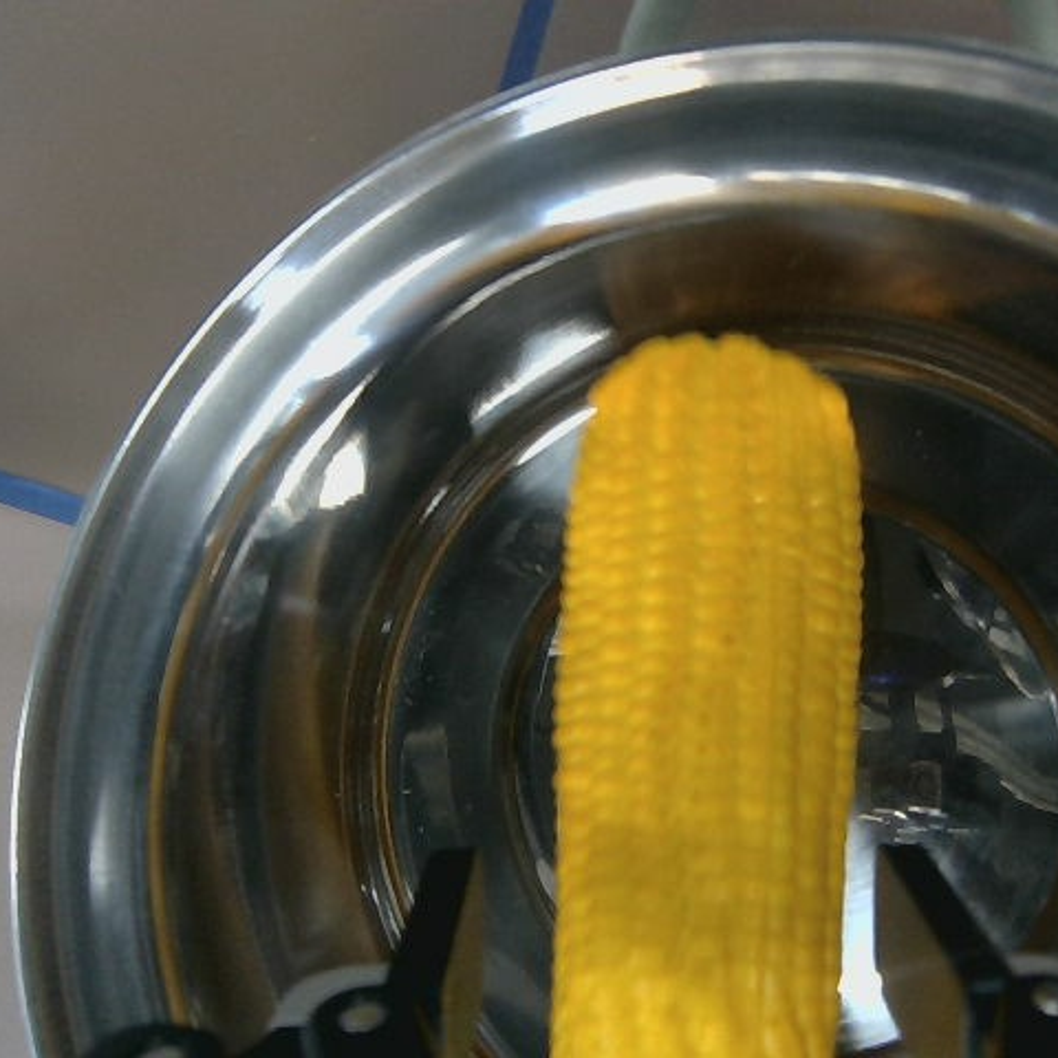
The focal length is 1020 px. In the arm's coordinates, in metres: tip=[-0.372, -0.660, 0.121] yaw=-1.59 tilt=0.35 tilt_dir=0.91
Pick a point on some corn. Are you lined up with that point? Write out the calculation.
Corn: pixel (713, 560)
Where the gripper would land: (692, 875)
Error right in the image ≈ 0.004 m
Error up in the image ≈ 0.055 m
Image right, in the arm's axes = (cos(yaw), sin(yaw)) = (cos(-1.59), sin(-1.59)) = (-0.019, -1.000)
Image up, in the arm's axes = (-sin(yaw), cos(yaw)) = (1.000, -0.019)
Move = error right × image right + error up × image up = 0.004 × (-0.019, -1.000) + 0.055 × (1.000, -0.019) = (0.055, -0.005) m
Goal = tip + move = (-0.372, -0.660) + (0.055, -0.005) = (-0.317, -0.665) m
Distance to move = √(0.055² + (-0.005)²) = 0.055 m
Lined up (within 0.02 m)? 0.055 ≥ 0.02, so no
